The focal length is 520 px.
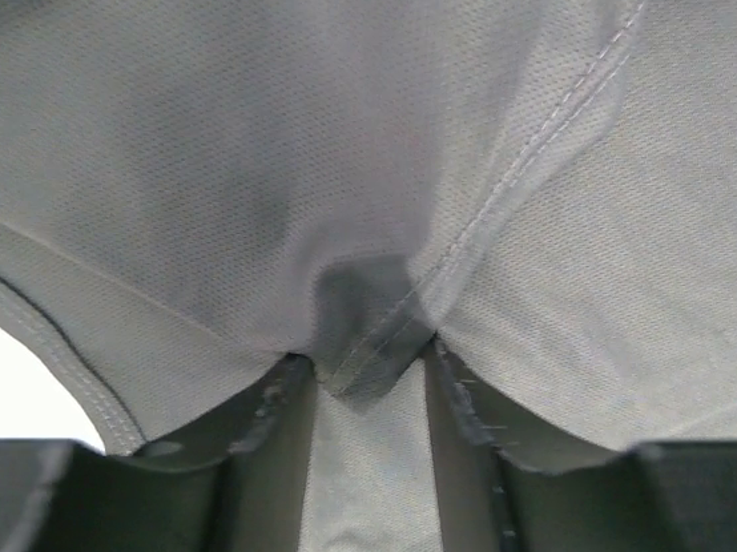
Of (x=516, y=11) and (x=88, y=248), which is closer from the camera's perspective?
(x=516, y=11)

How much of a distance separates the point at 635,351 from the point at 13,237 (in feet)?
0.582

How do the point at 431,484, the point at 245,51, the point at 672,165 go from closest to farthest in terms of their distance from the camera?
the point at 245,51 → the point at 672,165 → the point at 431,484

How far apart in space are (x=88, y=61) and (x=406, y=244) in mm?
81

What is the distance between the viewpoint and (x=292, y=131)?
0.118 meters

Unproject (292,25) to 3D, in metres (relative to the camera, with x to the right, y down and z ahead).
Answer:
(-0.015, -0.050, 0.106)

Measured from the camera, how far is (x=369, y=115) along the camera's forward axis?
11.6cm

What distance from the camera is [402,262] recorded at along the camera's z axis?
0.137m

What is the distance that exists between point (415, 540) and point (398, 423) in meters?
0.058

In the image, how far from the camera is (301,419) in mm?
114

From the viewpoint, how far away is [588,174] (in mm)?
131

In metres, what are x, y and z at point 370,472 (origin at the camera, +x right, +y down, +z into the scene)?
(0.000, 0.066, 0.174)

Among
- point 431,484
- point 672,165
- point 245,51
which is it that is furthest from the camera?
point 431,484

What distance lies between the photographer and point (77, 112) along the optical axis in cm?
11.3

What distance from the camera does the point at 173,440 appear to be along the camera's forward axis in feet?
0.256

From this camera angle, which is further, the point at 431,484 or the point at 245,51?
the point at 431,484

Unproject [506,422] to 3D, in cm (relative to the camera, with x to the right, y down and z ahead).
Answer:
(2.3, 2.4, 8.7)

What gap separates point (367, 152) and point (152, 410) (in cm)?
10.4

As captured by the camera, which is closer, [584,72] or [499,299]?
[584,72]

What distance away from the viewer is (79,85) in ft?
0.359

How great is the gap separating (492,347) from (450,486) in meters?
0.060

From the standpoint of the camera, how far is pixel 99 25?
104 millimetres

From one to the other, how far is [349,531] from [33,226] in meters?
0.139
